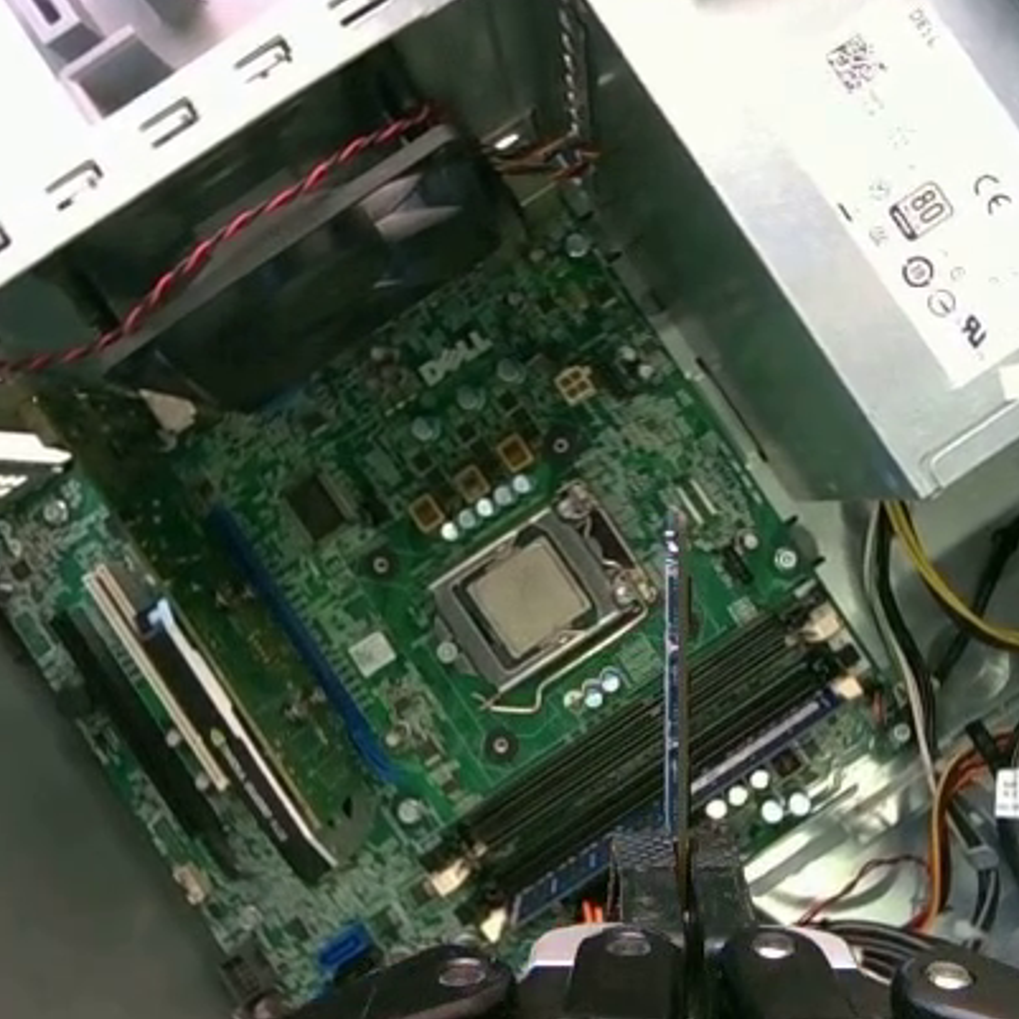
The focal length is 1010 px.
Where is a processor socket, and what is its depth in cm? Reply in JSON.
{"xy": [539, 598], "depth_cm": 34.6}
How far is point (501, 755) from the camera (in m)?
0.349
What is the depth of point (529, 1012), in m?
0.108
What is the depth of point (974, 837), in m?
0.325
